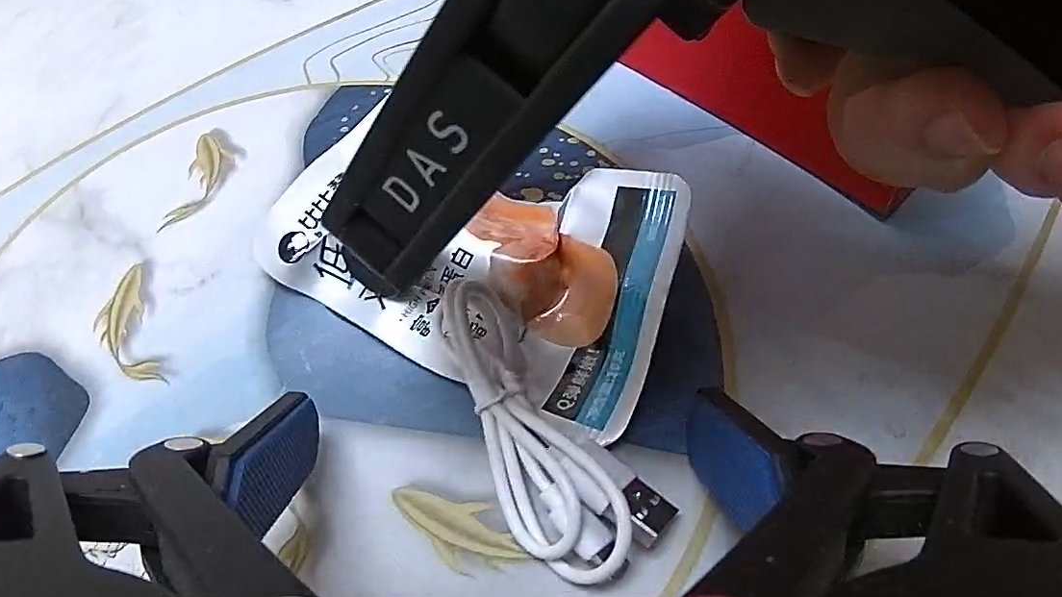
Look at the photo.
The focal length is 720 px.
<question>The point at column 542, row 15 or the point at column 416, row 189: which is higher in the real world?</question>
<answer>The point at column 542, row 15 is higher.</answer>
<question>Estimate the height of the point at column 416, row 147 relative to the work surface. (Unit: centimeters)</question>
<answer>Its height is 9.5 cm.</answer>
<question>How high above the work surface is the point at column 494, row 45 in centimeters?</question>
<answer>Its height is 11.0 cm.</answer>
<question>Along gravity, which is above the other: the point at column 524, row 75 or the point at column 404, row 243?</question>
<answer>The point at column 524, row 75 is higher.</answer>
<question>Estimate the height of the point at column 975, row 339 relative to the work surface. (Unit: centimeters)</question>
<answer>It's 0.0 cm up.</answer>
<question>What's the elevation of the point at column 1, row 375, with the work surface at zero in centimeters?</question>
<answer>It's 0.0 cm up.</answer>
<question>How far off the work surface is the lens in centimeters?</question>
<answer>The camera is at 15.1 cm.</answer>
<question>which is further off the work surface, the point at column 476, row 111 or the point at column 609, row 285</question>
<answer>It's the point at column 476, row 111.</answer>
